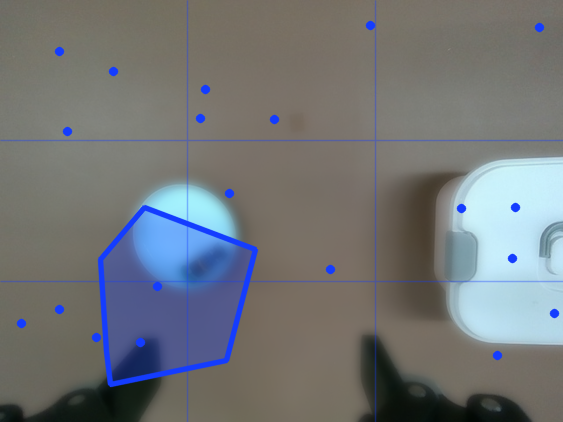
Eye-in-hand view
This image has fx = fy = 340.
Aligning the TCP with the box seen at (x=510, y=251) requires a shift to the right.
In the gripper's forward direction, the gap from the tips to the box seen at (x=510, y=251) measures 0.255 m.
